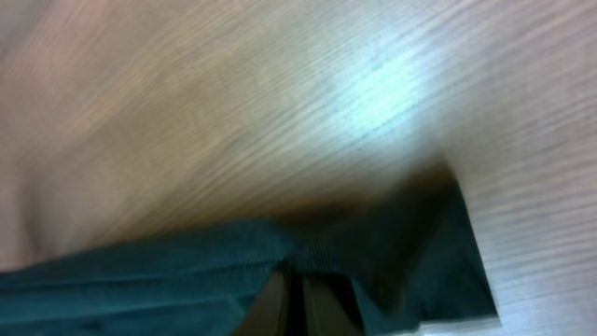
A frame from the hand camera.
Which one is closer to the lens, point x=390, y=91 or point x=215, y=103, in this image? Going with point x=390, y=91.
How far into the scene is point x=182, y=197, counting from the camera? Close to 326 millimeters.
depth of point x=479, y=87 212 millimeters, roughly.
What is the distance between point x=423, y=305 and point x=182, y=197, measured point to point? Around 253 millimeters, point to point.
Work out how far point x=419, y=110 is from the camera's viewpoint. 229 millimeters.
